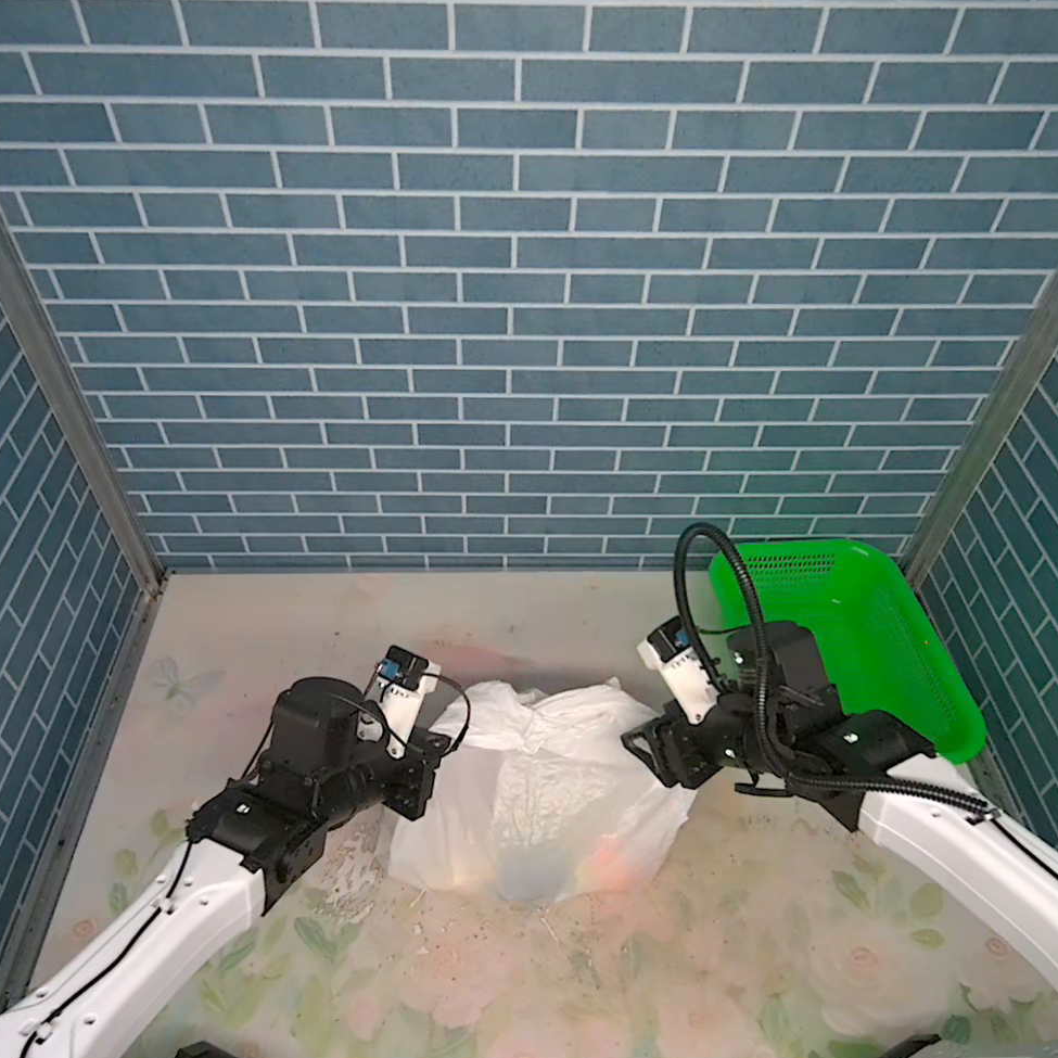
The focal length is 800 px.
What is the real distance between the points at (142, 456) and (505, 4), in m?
0.713
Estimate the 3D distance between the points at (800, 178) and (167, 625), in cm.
100.2
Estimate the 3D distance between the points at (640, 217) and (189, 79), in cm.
47.1
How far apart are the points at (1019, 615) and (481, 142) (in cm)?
86.5
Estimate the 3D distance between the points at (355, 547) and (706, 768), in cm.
71.9
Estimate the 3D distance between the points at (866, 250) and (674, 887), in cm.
75.6
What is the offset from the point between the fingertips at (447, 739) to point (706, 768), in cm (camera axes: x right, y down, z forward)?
24.3, 1.8, -7.4
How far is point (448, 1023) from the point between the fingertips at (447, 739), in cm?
29.6
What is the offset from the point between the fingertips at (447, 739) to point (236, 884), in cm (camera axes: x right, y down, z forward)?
-12.3, 6.5, -27.4
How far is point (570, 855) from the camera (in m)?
0.872
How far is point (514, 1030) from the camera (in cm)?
81.9
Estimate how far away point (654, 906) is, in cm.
90.6
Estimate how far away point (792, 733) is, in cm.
61.9
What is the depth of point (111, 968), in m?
0.466
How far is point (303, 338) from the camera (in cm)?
98.0
